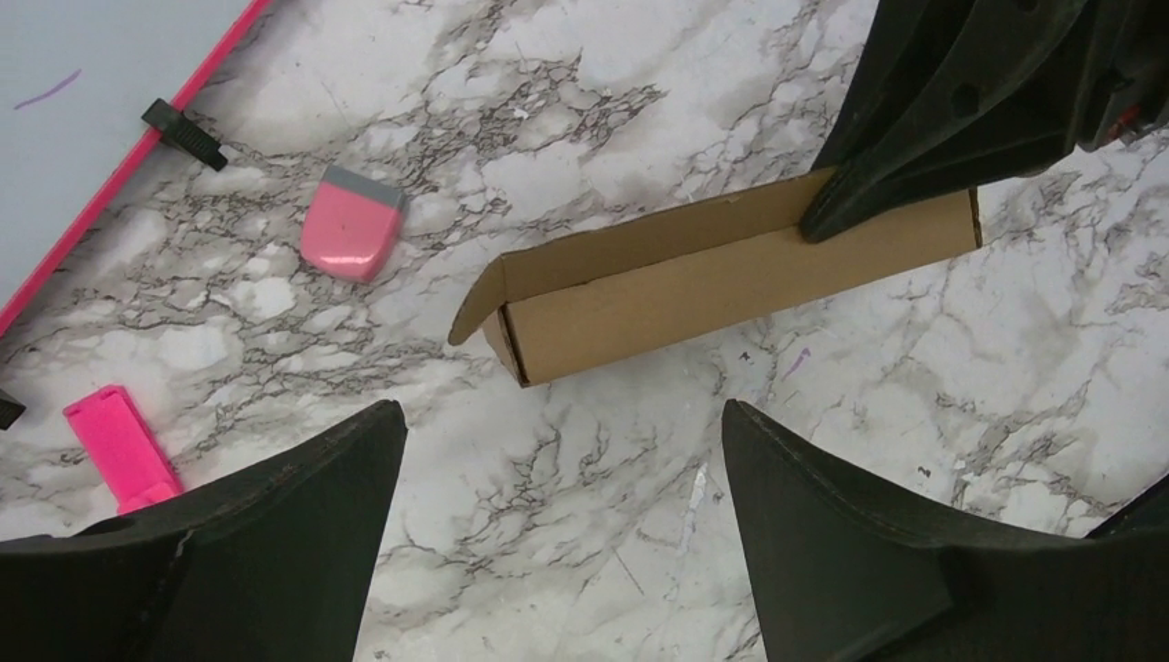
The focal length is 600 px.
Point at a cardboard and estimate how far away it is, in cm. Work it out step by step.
Pixel: (578, 302)
Edge pixels: (692, 204), (729, 324)
Span in the image = √((729 - 692)² + (324 - 204)²) = 126 px
True span ≈ 4.5 cm
Depth = focal length · true span / span in the image = 600 · 4.5 / 126 = 21.4 cm
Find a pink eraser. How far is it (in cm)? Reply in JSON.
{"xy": [104, 417], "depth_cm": 28.4}
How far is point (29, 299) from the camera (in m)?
0.290
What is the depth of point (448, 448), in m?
0.318
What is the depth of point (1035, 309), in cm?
39.8
